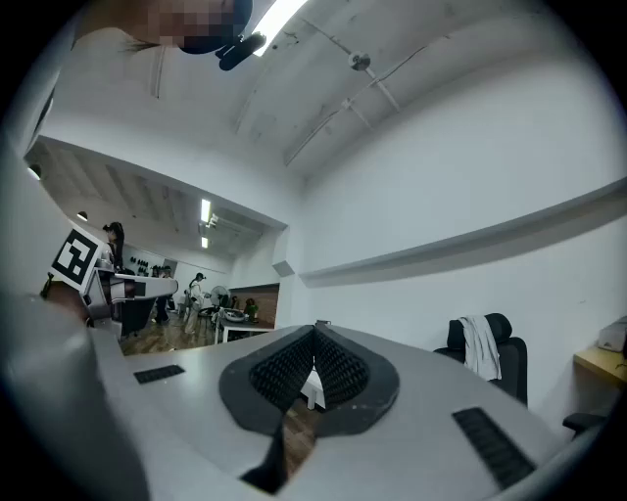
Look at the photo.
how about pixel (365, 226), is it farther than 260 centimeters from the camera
nope

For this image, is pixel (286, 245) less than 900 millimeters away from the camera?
nope

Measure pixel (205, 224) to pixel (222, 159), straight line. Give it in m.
~2.606 meters

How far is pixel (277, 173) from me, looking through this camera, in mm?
~2037 millimeters

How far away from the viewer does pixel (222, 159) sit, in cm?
~153.7 centimeters

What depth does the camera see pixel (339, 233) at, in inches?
~54.1 inches

